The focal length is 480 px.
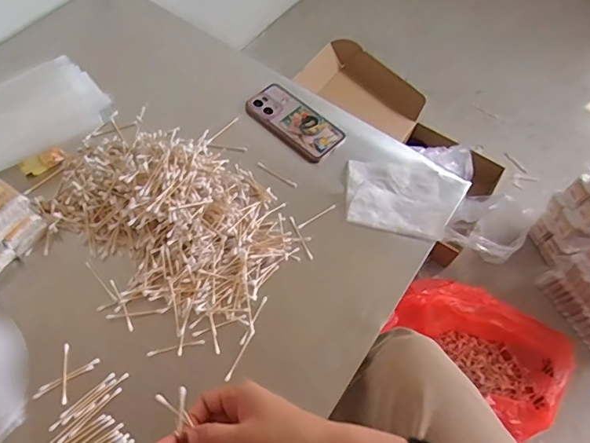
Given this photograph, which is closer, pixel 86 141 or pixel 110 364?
pixel 110 364

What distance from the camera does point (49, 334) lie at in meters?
0.567

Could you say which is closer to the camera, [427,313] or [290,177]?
[290,177]

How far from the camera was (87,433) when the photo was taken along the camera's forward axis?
1.708 feet

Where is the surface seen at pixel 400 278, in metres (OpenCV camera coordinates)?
(0.147, 0.080, 0.688)

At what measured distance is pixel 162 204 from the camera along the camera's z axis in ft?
1.964

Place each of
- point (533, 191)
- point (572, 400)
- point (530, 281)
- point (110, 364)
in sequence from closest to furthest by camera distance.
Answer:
point (110, 364)
point (572, 400)
point (530, 281)
point (533, 191)

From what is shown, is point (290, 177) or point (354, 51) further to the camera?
point (354, 51)

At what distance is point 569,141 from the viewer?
1432 millimetres

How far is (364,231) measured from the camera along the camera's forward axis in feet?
2.303

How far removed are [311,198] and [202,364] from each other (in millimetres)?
290

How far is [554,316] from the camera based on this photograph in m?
1.183

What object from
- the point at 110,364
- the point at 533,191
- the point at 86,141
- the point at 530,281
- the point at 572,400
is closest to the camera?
the point at 110,364

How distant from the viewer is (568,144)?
4.685 ft

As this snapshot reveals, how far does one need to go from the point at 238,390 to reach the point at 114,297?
0.256 m

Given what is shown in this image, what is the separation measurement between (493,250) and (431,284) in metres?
0.149

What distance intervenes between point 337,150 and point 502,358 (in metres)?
0.645

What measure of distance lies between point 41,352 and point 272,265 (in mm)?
304

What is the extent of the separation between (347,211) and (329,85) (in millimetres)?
753

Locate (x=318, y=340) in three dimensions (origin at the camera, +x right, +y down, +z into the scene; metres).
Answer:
(0.031, 0.155, 0.634)

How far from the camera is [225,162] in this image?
27.96 inches

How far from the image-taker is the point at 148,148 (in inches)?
25.63

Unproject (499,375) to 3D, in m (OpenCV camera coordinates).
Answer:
(0.430, 0.326, 1.054)
